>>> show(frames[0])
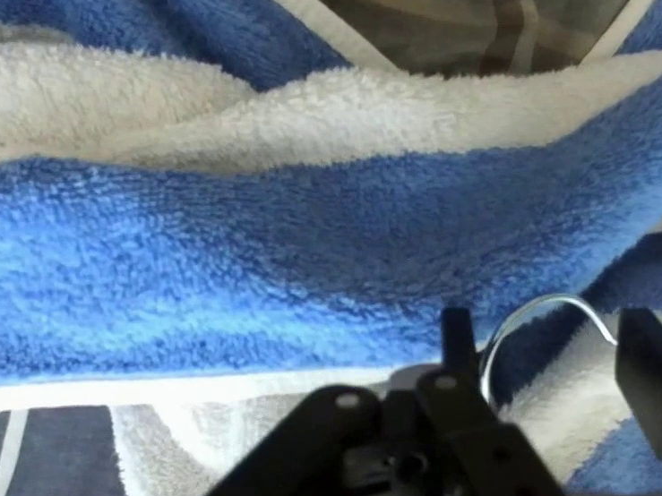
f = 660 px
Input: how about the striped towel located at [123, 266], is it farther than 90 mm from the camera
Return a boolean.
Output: True
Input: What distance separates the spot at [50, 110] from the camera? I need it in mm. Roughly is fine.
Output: 178 mm or so.
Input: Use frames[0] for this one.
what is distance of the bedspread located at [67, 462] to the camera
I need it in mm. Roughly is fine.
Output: I'd say 248 mm.
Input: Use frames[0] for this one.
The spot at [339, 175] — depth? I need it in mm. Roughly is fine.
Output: I'd say 180 mm.
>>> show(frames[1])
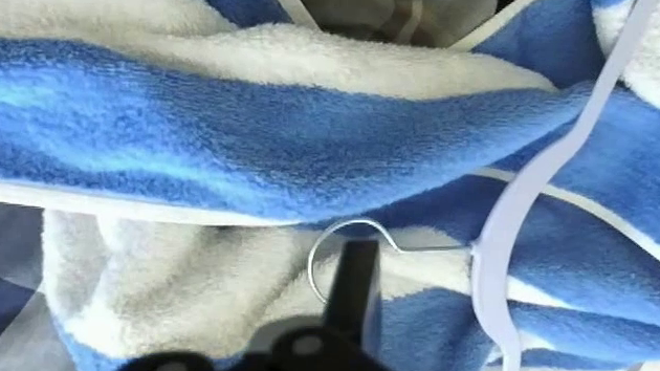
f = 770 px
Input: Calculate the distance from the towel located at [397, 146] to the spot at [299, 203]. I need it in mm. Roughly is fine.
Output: 51 mm
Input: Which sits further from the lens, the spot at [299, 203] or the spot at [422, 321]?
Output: The spot at [422, 321] is farther.
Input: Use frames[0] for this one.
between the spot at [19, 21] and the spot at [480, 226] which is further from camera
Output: The spot at [19, 21], by depth.
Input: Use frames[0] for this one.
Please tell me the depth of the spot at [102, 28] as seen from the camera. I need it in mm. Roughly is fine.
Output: 195 mm.
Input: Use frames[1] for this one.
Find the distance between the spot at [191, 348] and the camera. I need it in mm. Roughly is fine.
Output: The camera is 344 mm from the spot at [191, 348].
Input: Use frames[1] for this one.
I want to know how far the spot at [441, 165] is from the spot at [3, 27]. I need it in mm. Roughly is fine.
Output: Just about 181 mm.
